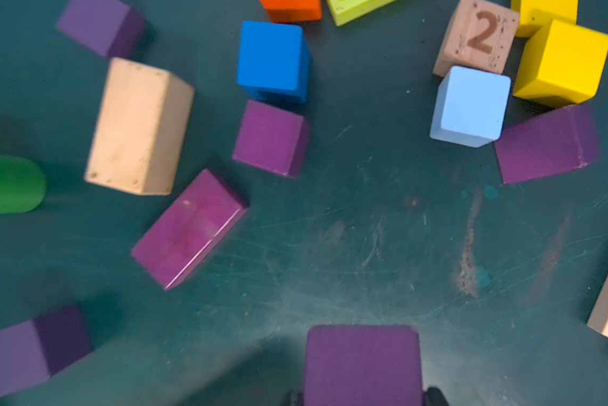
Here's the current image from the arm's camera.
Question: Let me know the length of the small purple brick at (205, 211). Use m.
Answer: 0.06 metres

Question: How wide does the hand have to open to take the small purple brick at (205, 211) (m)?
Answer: 0.03 metres

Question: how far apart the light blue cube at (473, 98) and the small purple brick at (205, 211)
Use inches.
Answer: 6 inches

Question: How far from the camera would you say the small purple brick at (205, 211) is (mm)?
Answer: 195 millimetres

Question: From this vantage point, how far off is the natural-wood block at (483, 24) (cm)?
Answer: 18 centimetres

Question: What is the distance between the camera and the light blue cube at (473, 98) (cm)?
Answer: 18 centimetres

